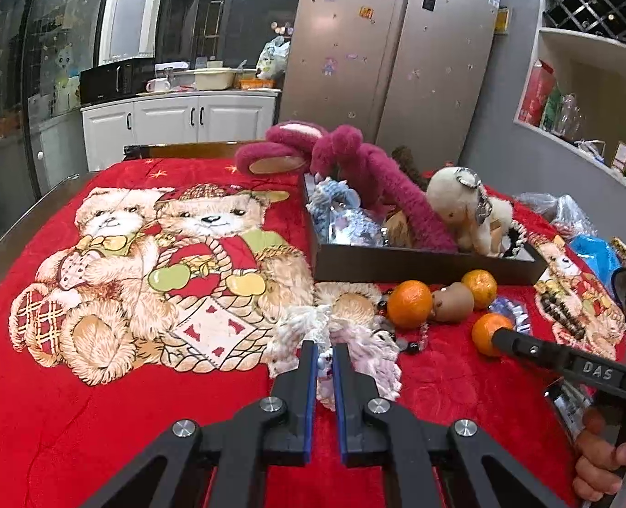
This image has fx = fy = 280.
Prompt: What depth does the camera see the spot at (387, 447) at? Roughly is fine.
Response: approximately 6 cm

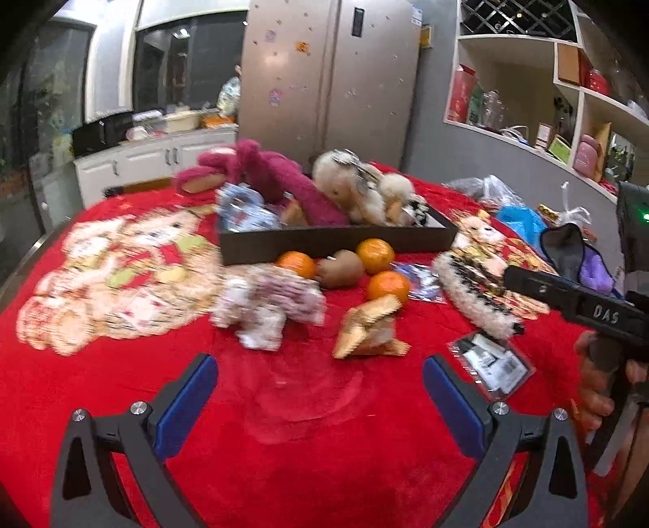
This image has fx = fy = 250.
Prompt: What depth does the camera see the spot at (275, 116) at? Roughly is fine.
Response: approximately 100 cm

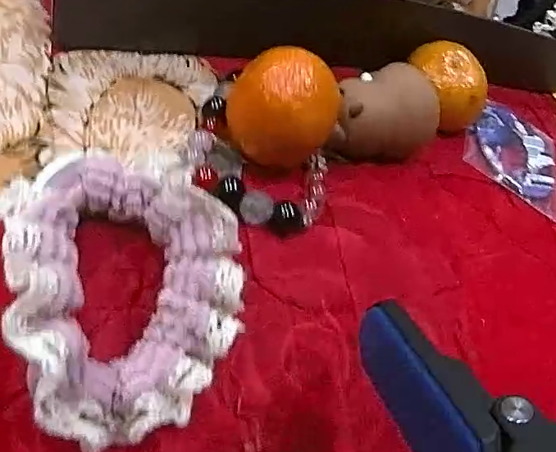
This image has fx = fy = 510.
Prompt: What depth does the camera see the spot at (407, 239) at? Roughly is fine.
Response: approximately 17 cm

